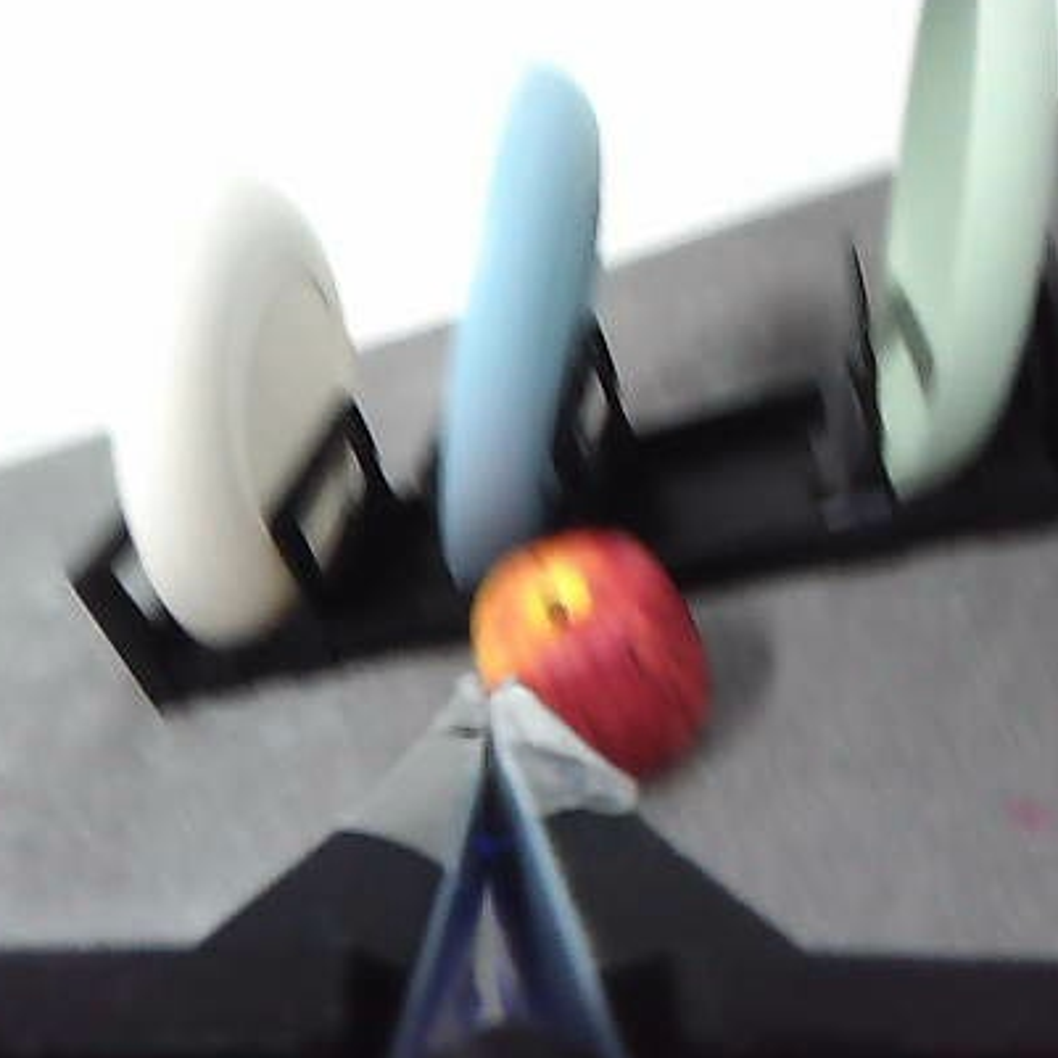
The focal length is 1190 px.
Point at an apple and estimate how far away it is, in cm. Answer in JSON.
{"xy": [579, 618], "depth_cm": 35.4}
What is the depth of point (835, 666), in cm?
38.5
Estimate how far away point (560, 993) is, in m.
0.087
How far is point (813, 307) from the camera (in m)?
0.628
